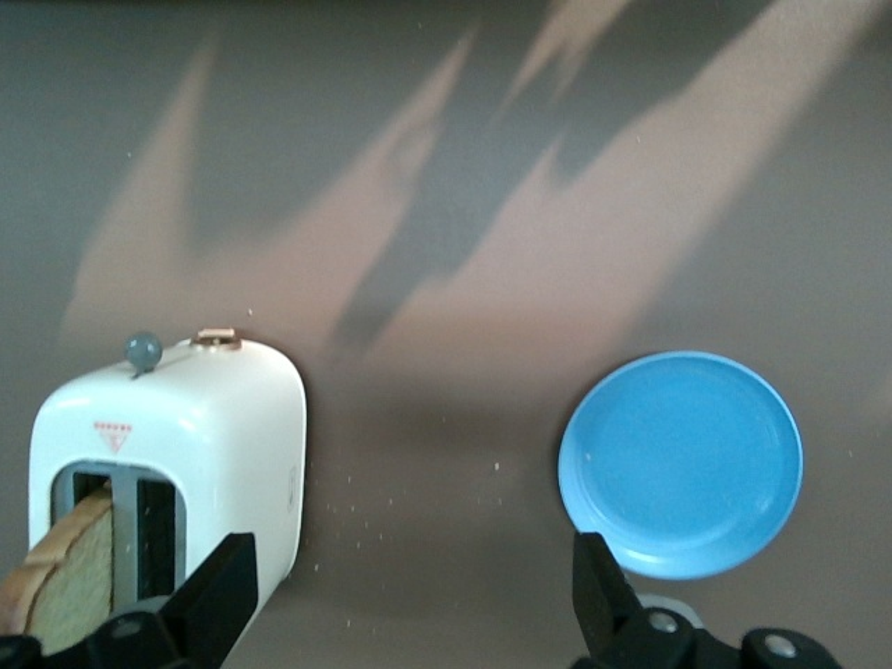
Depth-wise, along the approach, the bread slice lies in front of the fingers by 12.4cm.
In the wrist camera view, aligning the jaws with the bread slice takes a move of 20.7cm left and 9.0cm down.
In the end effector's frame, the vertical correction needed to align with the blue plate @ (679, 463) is 7.1cm down.
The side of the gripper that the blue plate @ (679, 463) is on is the right.
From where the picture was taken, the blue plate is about 46.8cm away.
